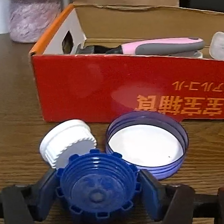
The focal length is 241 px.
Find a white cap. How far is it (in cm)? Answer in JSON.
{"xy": [68, 143], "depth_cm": 16.1}
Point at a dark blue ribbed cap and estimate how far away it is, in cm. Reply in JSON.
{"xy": [97, 184], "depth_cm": 14.3}
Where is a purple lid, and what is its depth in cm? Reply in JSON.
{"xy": [146, 145], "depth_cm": 19.6}
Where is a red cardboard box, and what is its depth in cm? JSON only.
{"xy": [165, 96], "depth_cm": 20.7}
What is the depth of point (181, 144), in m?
0.20
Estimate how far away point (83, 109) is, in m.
0.22
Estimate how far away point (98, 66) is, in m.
0.19
